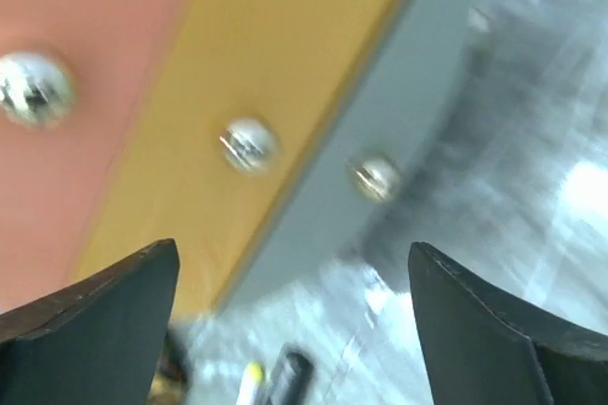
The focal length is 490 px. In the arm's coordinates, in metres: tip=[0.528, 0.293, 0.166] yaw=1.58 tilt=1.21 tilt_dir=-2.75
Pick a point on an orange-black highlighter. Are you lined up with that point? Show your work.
Orange-black highlighter: at (280, 403)
Going straight down, the gripper lands at: (497, 262)
Offset right in the image ≈ -0.151 m
Offset up in the image ≈ -0.092 m
Image right, in the arm's axes = (cos(yaw), sin(yaw)) = (cos(1.58), sin(1.58)) = (-0.009, 1.000)
Image up, in the arm's axes = (-sin(yaw), cos(yaw)) = (-1.000, -0.009)
Move = offset right × image right + offset up × image up = -0.151 × (-0.009, 1.000) + (-0.092) × (-1.000, -0.009) = (0.093, -0.150) m
New position = tip + move = (0.528, 0.293) + (0.093, -0.150) = (0.621, 0.143) m
Length of the move = √(0.093² + (-0.150)²) = 0.176 m
Lined up (within 0.02 m)? 0.176 ≥ 0.02, so no
